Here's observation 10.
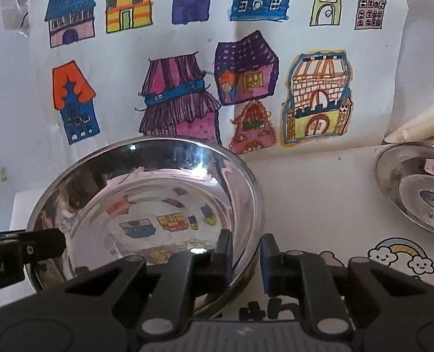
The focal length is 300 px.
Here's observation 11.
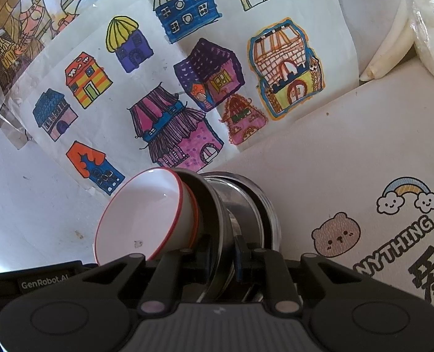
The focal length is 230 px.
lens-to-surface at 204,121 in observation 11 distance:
24.3cm
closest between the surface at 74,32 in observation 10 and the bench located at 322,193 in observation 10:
the surface at 74,32 in observation 10
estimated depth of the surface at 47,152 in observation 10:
27.8cm
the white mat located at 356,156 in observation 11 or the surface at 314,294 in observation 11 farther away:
the white mat located at 356,156 in observation 11
